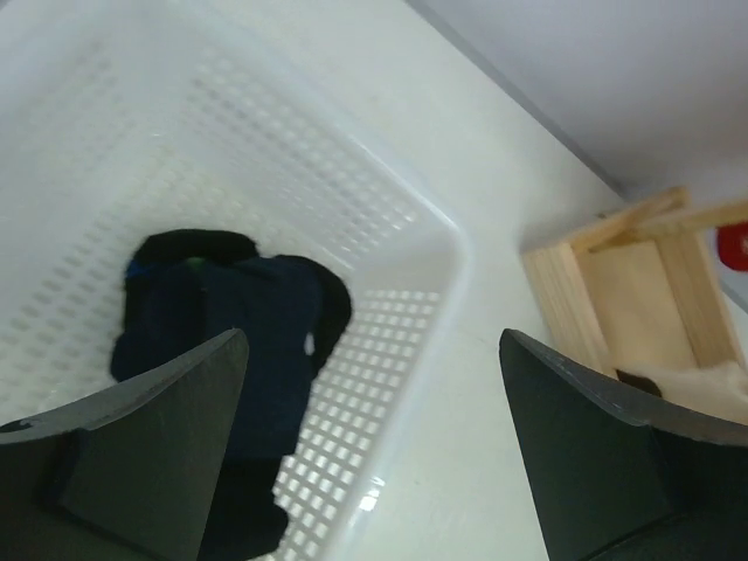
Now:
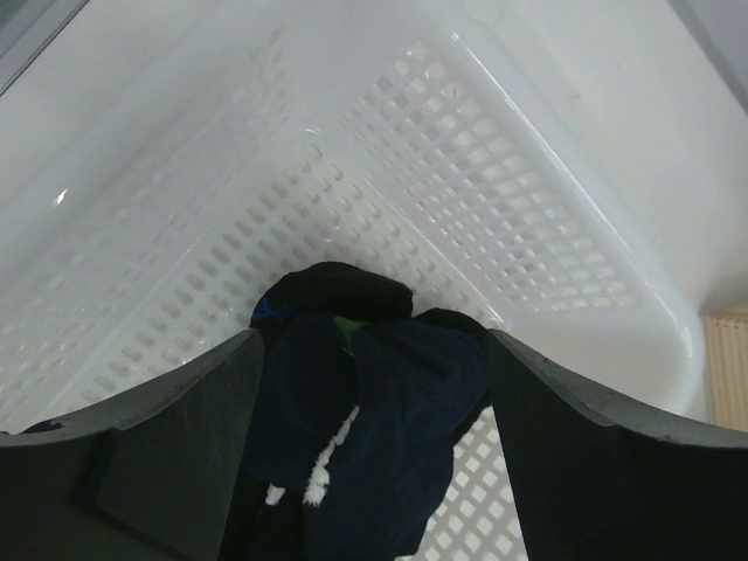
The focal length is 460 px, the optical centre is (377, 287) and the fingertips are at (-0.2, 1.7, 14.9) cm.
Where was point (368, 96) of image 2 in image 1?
[190, 97]
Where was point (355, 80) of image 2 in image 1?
[176, 84]
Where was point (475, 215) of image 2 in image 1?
[306, 186]
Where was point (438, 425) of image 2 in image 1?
[277, 323]
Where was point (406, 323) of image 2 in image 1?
[250, 260]
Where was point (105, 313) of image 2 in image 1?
out of view
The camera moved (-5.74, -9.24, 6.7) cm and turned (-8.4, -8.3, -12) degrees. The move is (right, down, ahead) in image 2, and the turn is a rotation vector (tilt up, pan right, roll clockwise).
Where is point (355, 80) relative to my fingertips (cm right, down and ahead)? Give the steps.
Same point in image 1: (176, 84)
Lens distortion: small
With the camera's turn undone = (176, 84) rotated by (8.4, 8.3, 12) degrees = (292, -24)
Parallax in y = -24 − 80 = -104 px
Pixels from centre = -24 − 287 = -311 px
Depth = (focal length × move down − pixels from centre × move ahead) ÷ parallax = (460 × (-9.24) − (-311) × 6.7) ÷ (-104) = (-4250.4 − (-2083.7)) ÷ (-104) = -2166.7 ÷ (-104) = 20.8 cm
Right of the camera = (x − centre x) × depth ÷ focal length = (355 − 377) × 20.8 ÷ 460 = -1.0 cm
Down from the camera = (y − centre y) × depth ÷ focal length = (80 − 287) × 20.8 ÷ 460 = -9.4 cm
From the fingertips = (right, down, depth) − fingertips = (-1.0, -9.4, 20.8) − (-0.2, 1.7, 14.9) = (-0.8, -11.1, 5.9) cm
Between the fingers? no
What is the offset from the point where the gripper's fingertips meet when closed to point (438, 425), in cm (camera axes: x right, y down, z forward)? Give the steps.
Same point in image 1: (277, 323)
Lens distortion: small
With the camera's turn undone = (277, 323) rotated by (8.4, 8.3, 12) degrees = (346, 241)
Parallax in y = 241 − 425 = -184 px
Pixels from centre = 241 − 287 = -46 px
Depth = (focal length × move down − pixels from centre × move ahead) ÷ parallax = (460 × (-9.24) − (-46) × 6.7) ÷ (-184) = (-4250.4 − (-308.2)) ÷ (-184) = -3942.2 ÷ (-184) = 21.4 cm
Right of the camera = (x − centre x) × depth ÷ focal length = (438 − 377) × 21.4 ÷ 460 = 2.8 cm
Down from the camera = (y − centre y) × depth ÷ focal length = (425 − 287) × 21.4 ÷ 460 = 6.4 cm
From the fingertips = (right, down, depth) − fingertips = (2.8, 6.4, 21.4) − (-0.2, 1.7, 14.9) = (3.0, 4.7, 6.5) cm
Between the fingers? no
